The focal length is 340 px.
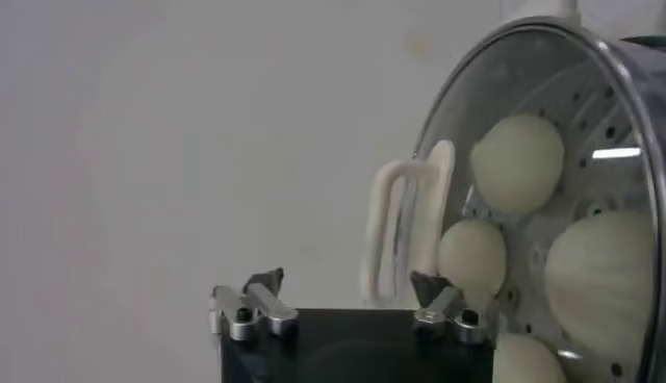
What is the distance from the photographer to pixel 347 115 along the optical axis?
64.3 centimetres

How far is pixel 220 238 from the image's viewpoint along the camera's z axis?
0.646 metres

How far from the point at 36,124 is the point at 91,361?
448mm

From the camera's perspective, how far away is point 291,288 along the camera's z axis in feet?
2.137

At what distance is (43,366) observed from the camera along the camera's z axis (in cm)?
62.9

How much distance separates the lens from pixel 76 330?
632mm

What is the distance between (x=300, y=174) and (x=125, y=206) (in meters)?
0.326

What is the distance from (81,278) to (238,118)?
41.6cm

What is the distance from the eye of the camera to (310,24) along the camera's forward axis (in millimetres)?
616

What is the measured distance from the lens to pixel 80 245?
62.5cm

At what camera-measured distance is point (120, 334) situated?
63.8cm

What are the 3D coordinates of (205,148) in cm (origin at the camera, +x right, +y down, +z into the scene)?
(-23.8, -8.3, 63.1)

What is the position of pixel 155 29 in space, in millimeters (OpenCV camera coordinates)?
(-324, -295, 613)

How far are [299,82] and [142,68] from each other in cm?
28.6

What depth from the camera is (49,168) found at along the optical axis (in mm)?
616

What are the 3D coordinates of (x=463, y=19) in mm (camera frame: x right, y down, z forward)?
(245, -329, 643)

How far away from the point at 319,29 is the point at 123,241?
531 mm

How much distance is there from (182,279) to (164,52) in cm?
41.8
